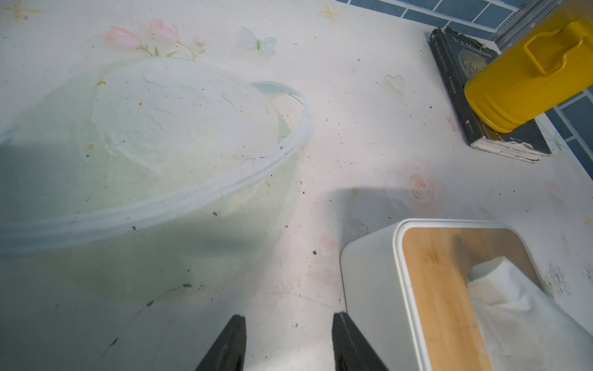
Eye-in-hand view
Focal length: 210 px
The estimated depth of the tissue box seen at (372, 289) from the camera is 129 mm.
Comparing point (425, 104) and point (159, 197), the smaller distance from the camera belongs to point (159, 197).
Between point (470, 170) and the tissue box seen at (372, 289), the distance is 250 mm.
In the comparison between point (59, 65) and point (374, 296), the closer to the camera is point (374, 296).
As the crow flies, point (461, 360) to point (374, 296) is 46 mm.
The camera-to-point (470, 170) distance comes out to 272 mm.
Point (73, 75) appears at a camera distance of 159 mm.
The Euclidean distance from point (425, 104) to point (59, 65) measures 392 mm.
